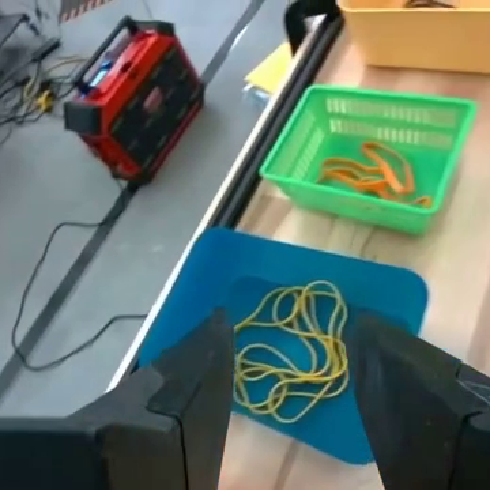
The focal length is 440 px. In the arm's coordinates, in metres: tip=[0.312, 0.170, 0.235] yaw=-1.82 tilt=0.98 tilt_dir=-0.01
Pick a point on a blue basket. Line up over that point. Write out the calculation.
Blue basket: at (316, 320)
Where the gripper would land: (386, 464)
Gap right in the picture ≈ -0.038 m
Gap up in the picture ≈ 0.107 m
Picture right, in the arm's axes = (cos(yaw), sin(yaw)) = (cos(-1.82), sin(-1.82)) = (-0.247, -0.969)
Picture up, in the arm's axes = (-sin(yaw), cos(yaw)) = (0.969, -0.247)
Move = gap right × picture right + gap up × picture up = -0.038 × (-0.247, -0.969) + 0.107 × (0.969, -0.247) = (0.113, 0.010) m
Target = tip + move = (0.312, 0.170) + (0.113, 0.010) = (0.425, 0.180) m
Distance to move = √(0.113² + 0.010²) = 0.113 m
Already lined up (within 0.02 m)? 0.113 ≥ 0.02, so no
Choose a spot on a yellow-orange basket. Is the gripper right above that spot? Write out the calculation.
Yellow-orange basket: at (452, 34)
Where the gripper would land: (386, 464)
Gap right in the picture ≈ 0.122 m
Gap up in the picture ≈ 0.335 m
Picture right, in the arm's axes = (cos(yaw), sin(yaw)) = (cos(-1.82), sin(-1.82)) = (-0.247, -0.969)
Picture up, in the arm's axes = (-sin(yaw), cos(yaw)) = (0.969, -0.247)
Move = gap right × picture right + gap up × picture up = 0.122 × (-0.247, -0.969) + 0.335 × (0.969, -0.247) = (0.294, -0.201) m
Target = tip + move = (0.312, 0.170) + (0.294, -0.201) = (0.606, -0.031) m
Distance to move = √(0.294² + (-0.201)²) = 0.356 m
Lined up (within 0.02 m)? 0.356 ≥ 0.02, so no
